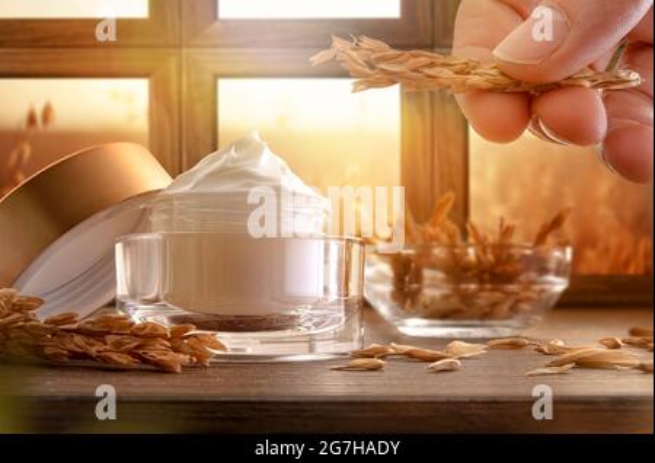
Q1. Please identify which of the wheat spike at <444, 72> and the glass bowl is nearest the camera. Answer in JSON.
A1. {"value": "wheat spike"}

Q2. What's the range from the camera to the white cream in jar at <229, 240>? Use cm. Answer in JSON.
A2. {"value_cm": 41.7}

Q3. Estimate depth: the glass jar at <245, 280>. Use cm. Answer in JSON.
A3. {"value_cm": 41.8}

Q4. depth of pixel <577, 58>
Use cm. Answer in JSON.
A4. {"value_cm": 43.9}

Q5. Which is the closer of the two, pixel <517, 76> or pixel <644, 396>? Answer in JSON.
A5. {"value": "pixel <644, 396>"}

